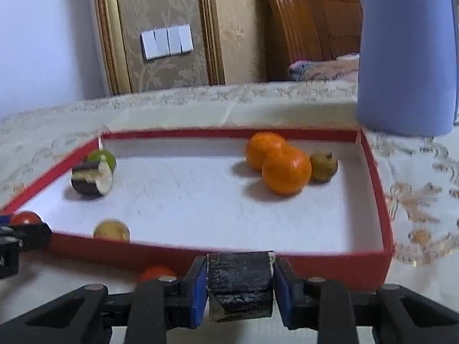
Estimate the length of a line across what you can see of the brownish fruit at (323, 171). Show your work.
True size: about 2.9 cm
Edge pixels: (323, 152), (324, 183)
Size in the image = sqrt((324 - 323)^2 + (183 - 152)^2) = 31 px
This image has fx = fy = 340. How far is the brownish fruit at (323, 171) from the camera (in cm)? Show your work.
Distance = focal length * true size / size in the image = 340 * 2.9 / 31 = 31.8 cm
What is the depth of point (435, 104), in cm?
37.9
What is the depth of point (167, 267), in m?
0.210
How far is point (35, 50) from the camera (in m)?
0.876
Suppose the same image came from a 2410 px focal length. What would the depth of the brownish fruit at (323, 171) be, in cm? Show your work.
Distance = focal length * true size / size in the image = 2410 * 2.9 / 31 = 225.5 cm
